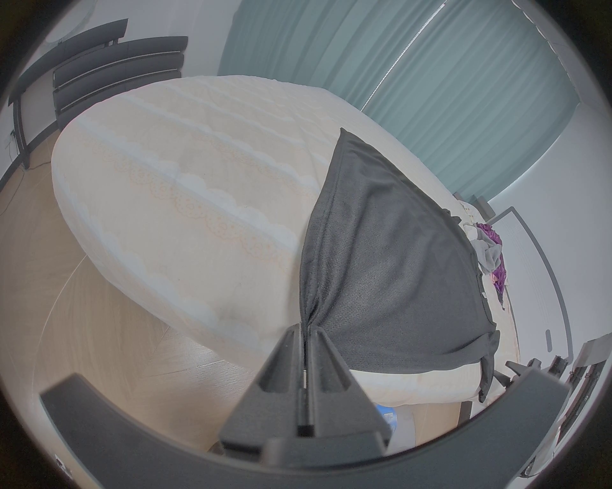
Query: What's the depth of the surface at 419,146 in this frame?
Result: about 1241 millimetres
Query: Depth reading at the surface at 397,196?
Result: about 270 millimetres
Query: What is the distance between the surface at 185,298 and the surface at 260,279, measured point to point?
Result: about 52 millimetres
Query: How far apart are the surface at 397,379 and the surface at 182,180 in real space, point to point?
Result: about 266 millimetres
